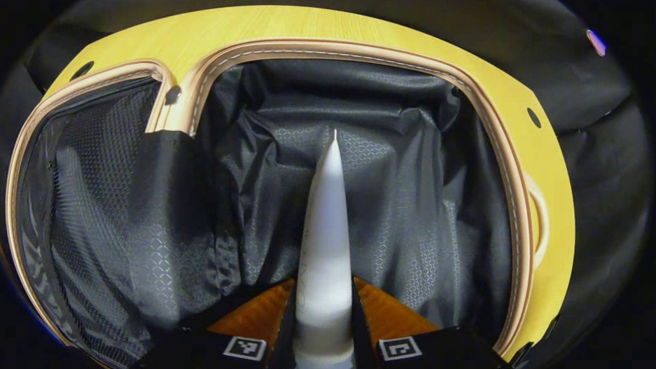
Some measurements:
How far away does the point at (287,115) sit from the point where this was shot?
16.1 cm
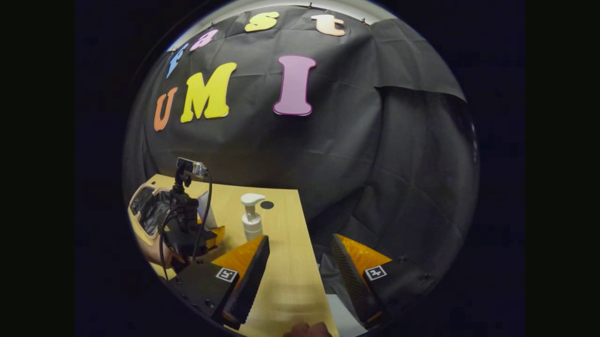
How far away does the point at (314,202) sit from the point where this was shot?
86.5 cm
